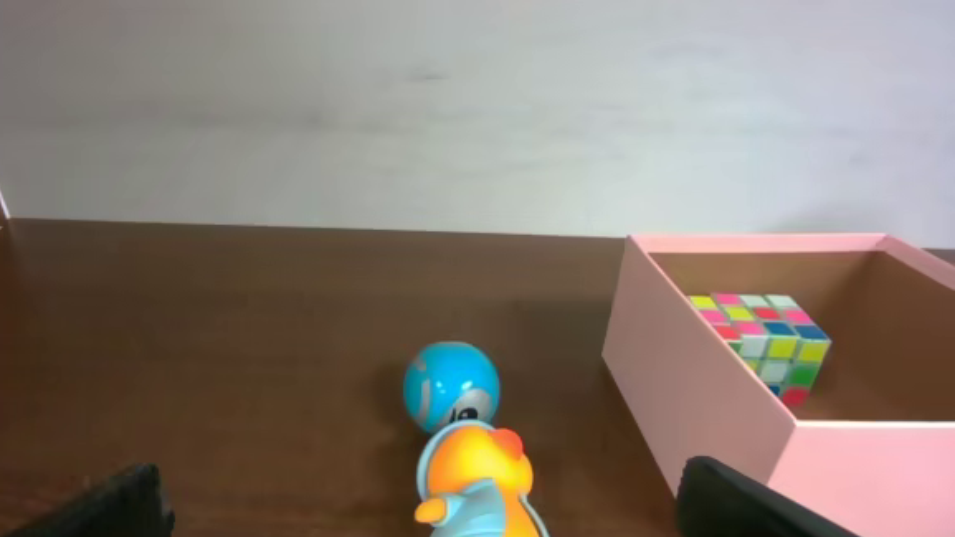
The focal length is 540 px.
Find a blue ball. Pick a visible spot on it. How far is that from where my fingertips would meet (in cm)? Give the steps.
Where the fingertips would meet: pixel (422, 488), depth ≈ 9.5 cm
Blue ball: pixel (450, 379), depth ≈ 31.4 cm
Forward = object depth − fingertip depth = 31.4 − 9.5 = 21.9 cm
Right of the fingertips ≈ 1.4 cm
Down from the fingertips ≈ 1.3 cm
Total distance = √(forward² + right² + down²) = √(21.9² + 1.4² + 1.3²) = 22.0 cm
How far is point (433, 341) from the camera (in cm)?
43.8
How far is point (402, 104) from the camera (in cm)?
56.9
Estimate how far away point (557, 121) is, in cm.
56.6
